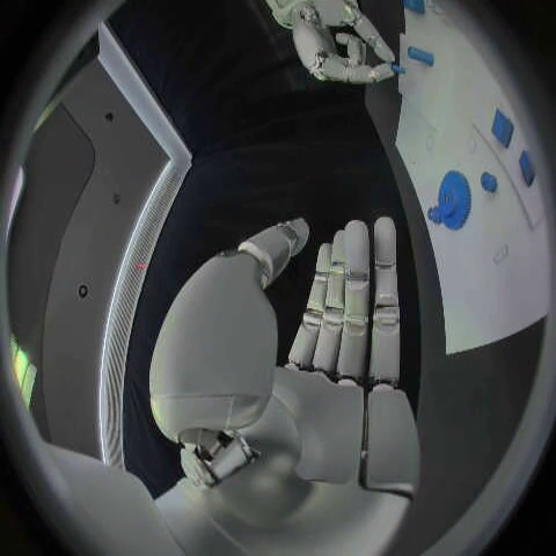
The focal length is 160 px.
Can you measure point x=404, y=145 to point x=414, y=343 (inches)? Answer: It's about 13.8 in.
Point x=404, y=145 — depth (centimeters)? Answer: I'd estimate 24.7 cm.
